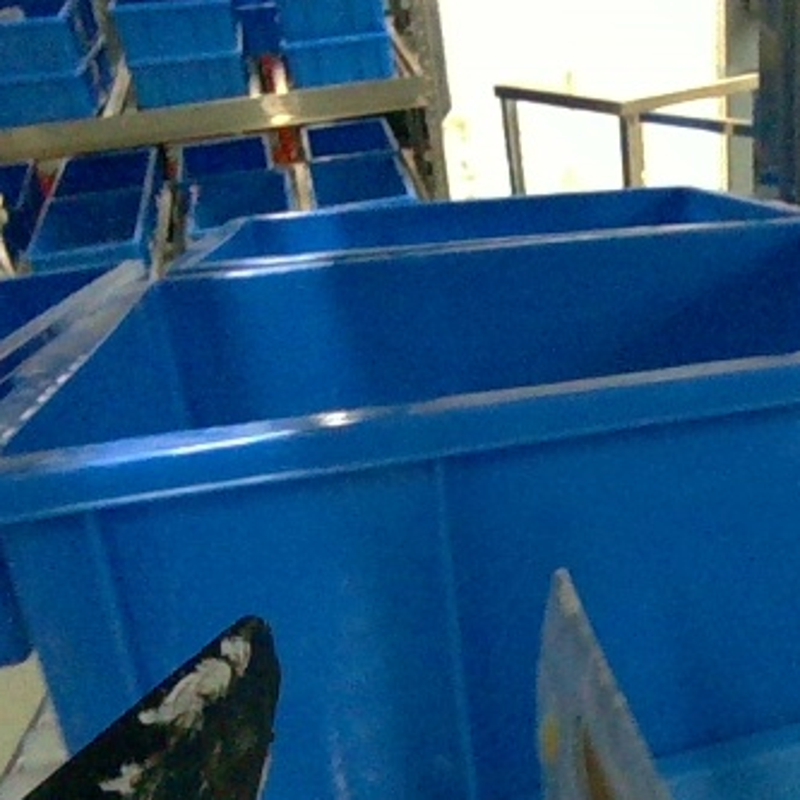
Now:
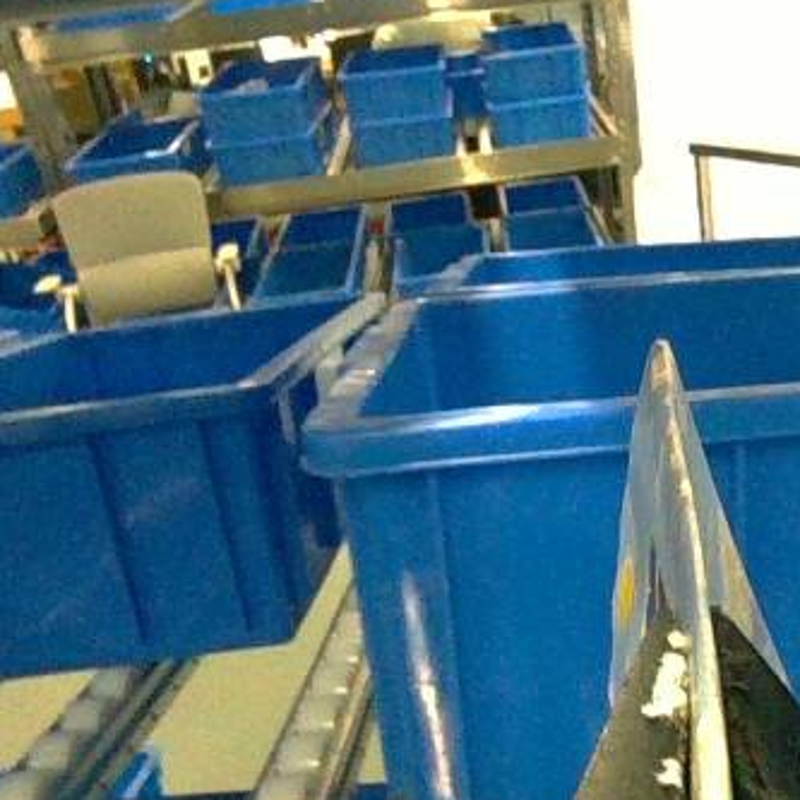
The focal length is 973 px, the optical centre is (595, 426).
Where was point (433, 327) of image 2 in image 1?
[167, 310]
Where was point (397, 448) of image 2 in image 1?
[45, 490]
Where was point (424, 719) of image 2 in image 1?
hidden
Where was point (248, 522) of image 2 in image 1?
out of view
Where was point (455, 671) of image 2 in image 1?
hidden
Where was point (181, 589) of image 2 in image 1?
out of view
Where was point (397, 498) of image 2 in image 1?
[56, 541]
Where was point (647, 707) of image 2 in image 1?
on the gripper
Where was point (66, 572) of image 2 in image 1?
out of view
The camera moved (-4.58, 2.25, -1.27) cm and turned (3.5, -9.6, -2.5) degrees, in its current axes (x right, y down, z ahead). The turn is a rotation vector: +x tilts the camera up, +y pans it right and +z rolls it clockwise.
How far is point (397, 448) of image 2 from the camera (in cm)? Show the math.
In image 1: (45, 490)
Lens distortion: small
Corrected for the turn = (45, 490) rotated by (-3.5, 9.6, 2.5) degrees = (238, 524)
Disparity in x = 238 - 397 = -159 px
Pixels from centre = 238 - 595 = -357 px
Depth = (focal length · move right - pixels from centre · move ahead) / disparity = (973 · (-4.58) - (-357) · (-1.27)) / (-159) = (-4456.34 - 453.39) / (-159) = -4909.73 / (-159) = 30.9 cm
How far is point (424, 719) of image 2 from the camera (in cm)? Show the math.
In image 1: hidden, so can't triangulate
Depth ≈ 34.3 cm
